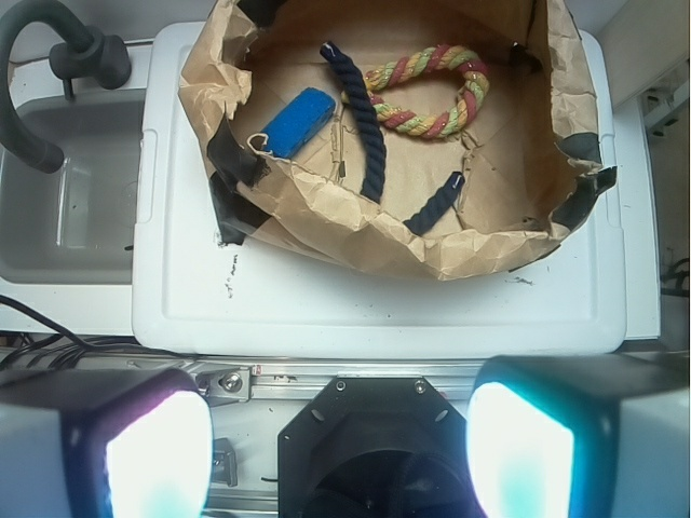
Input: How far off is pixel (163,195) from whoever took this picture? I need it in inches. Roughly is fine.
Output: 12 in
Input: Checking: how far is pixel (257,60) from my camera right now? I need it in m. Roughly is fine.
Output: 0.30 m
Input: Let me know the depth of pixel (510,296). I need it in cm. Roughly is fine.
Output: 31 cm
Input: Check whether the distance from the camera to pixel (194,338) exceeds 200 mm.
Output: yes
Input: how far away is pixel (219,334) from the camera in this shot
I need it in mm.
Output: 308 mm
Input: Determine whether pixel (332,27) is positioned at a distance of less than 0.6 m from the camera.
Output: yes
